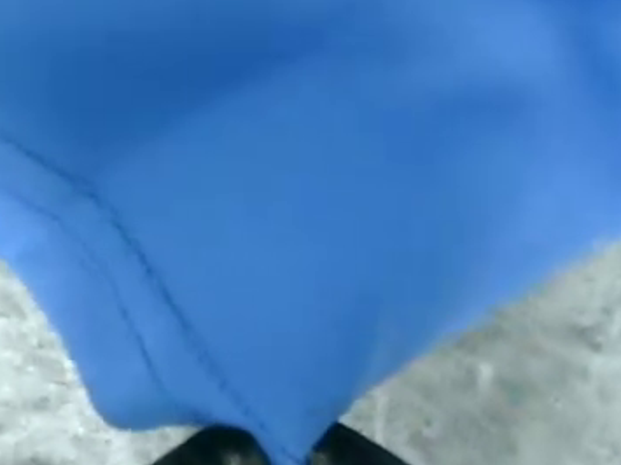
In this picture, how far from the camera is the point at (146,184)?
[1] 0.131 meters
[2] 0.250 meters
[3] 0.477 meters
1
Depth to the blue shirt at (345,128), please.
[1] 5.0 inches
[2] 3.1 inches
1
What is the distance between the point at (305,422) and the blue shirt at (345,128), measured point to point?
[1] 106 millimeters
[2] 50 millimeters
2
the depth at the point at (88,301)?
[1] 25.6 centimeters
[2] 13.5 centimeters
2
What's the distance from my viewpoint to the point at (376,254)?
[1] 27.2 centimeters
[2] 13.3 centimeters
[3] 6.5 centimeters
2
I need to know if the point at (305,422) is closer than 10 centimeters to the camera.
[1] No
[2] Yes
1
